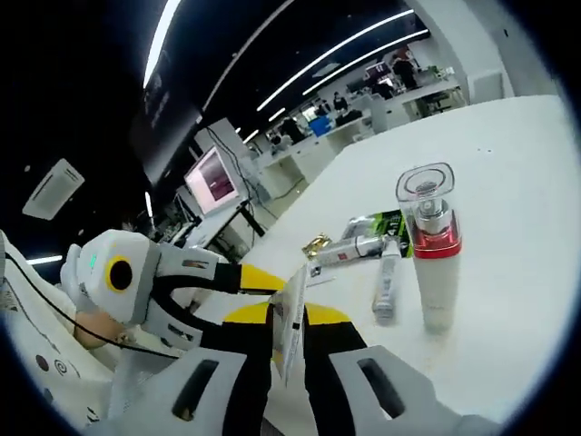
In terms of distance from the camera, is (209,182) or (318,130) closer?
(209,182)

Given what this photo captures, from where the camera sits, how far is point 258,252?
1.927ft

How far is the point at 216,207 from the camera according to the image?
80.2cm

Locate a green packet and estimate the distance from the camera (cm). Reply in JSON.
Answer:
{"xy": [386, 221], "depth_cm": 33.3}

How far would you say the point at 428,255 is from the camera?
98mm

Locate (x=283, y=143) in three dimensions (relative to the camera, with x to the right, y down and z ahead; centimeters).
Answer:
(-8.6, -177.7, 435.0)

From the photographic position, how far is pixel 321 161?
266.9 centimetres

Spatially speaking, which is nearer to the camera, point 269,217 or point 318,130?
point 318,130

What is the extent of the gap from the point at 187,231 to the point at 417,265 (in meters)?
1.404

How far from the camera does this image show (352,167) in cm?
71.5

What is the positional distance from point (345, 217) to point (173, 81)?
2.250ft

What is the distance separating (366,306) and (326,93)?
18.982ft

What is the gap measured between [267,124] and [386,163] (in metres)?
5.264

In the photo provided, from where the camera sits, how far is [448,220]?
0.088m

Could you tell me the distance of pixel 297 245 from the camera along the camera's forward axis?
477 millimetres

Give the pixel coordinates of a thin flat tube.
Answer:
[292, 313]

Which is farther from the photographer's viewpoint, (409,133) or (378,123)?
(378,123)

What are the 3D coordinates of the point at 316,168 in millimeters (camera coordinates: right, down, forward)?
(435, -751, 2798)

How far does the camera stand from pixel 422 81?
200.2 centimetres
